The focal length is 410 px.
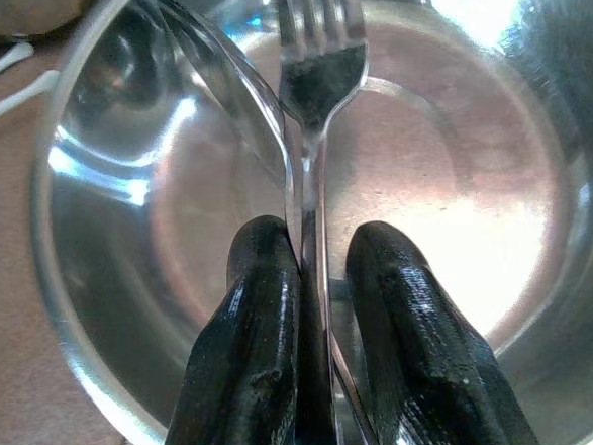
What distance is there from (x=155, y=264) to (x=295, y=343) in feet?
0.267

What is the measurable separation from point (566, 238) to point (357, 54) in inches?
3.40

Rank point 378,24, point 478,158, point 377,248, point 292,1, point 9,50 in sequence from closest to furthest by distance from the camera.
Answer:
point 377,248 < point 292,1 < point 478,158 < point 378,24 < point 9,50

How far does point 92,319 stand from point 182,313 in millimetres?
25

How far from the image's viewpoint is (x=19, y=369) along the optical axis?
0.128 metres

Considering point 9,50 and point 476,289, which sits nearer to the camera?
point 476,289

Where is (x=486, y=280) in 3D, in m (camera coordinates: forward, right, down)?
(0.122, 0.057, 0.018)

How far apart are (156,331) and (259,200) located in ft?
0.170

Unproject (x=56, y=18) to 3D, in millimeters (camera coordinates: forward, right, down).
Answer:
(197, -117, -99)

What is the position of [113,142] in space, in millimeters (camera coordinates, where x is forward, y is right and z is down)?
(136, -61, -27)

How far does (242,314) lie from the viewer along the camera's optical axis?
66mm

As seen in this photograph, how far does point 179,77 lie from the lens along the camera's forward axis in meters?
0.142

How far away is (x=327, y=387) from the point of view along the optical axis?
73 mm

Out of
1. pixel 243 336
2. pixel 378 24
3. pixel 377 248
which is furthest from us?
pixel 378 24

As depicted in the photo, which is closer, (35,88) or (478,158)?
(478,158)

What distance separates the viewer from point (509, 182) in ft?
0.438

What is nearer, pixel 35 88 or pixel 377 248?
pixel 377 248

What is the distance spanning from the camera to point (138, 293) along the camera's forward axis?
0.124m

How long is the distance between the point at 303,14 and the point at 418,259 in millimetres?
80

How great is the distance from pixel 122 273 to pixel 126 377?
35 mm

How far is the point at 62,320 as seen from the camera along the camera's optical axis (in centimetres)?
10.6

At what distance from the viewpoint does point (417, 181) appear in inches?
5.30

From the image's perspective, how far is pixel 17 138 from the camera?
0.583ft
